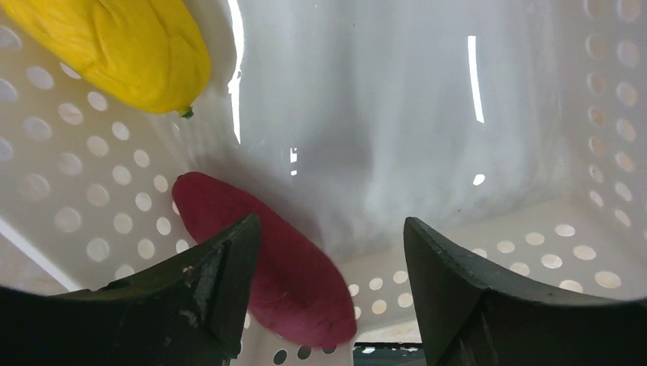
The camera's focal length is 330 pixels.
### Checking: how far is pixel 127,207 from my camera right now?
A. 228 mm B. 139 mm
B

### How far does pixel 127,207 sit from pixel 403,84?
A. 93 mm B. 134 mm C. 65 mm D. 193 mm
B

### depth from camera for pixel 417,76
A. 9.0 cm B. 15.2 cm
B

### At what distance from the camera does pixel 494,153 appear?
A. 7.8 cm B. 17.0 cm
B

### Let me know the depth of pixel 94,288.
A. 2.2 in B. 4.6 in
B

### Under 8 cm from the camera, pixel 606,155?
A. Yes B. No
B

